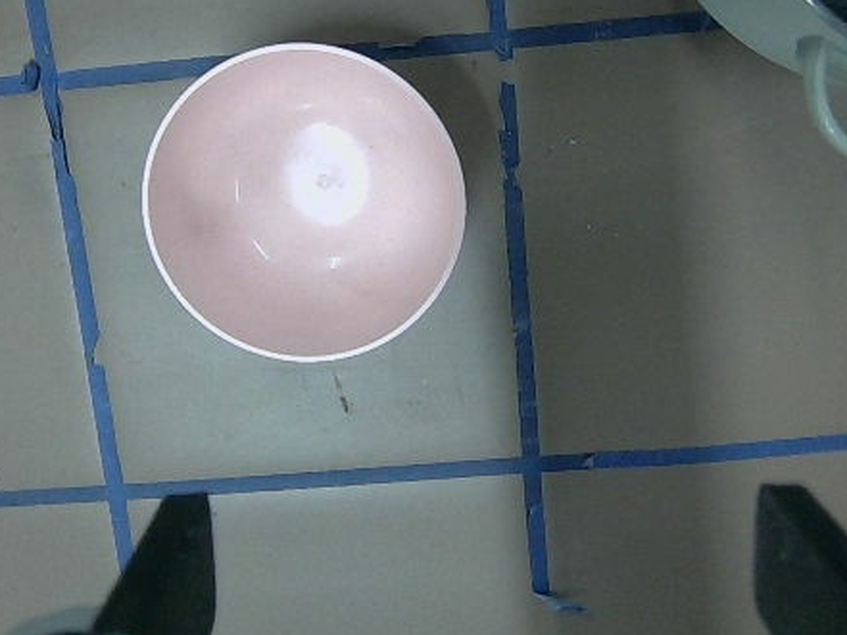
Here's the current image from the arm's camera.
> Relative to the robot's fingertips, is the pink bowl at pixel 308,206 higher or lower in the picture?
higher
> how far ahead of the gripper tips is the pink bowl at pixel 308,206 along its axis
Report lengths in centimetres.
31.3
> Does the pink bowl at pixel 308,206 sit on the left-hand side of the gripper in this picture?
yes
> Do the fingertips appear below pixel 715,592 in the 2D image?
no
